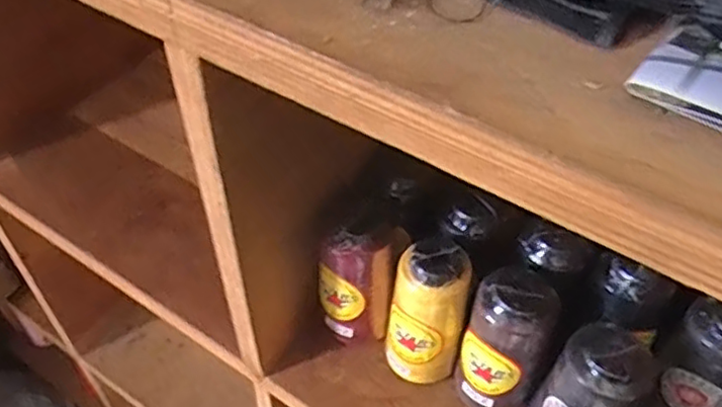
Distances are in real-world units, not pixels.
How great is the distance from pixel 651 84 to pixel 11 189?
53.8 centimetres

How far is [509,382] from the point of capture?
15.25 inches

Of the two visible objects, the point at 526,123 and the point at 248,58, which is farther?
the point at 248,58

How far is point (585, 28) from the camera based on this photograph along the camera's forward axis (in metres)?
0.220

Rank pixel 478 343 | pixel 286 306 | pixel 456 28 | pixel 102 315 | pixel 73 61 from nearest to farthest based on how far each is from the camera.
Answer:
pixel 456 28 < pixel 478 343 < pixel 286 306 < pixel 73 61 < pixel 102 315

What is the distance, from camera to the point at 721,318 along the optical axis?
0.351 metres

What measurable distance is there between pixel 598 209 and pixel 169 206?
1.398ft

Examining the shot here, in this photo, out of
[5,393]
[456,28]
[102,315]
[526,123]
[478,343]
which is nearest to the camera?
[526,123]

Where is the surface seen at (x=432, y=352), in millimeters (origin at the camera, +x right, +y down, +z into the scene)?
(45, 93, 408)

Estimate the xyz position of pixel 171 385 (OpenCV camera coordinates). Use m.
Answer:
(-0.228, 0.218, 0.784)

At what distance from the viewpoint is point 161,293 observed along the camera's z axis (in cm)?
50.3

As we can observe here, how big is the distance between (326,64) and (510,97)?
0.060 meters

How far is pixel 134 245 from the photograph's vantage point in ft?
1.722

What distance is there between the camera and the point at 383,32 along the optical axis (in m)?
0.221

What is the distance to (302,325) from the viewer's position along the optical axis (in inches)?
17.63

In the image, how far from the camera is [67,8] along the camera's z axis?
0.569 meters

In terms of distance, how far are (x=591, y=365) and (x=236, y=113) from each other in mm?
215

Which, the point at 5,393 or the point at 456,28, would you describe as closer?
the point at 456,28

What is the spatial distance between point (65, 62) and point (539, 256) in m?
0.502

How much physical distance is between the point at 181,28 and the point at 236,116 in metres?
0.057

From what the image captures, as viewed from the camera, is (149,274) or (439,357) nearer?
(439,357)

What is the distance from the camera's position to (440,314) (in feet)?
1.269

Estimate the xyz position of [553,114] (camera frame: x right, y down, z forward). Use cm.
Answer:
(5.8, -2.7, 19.6)
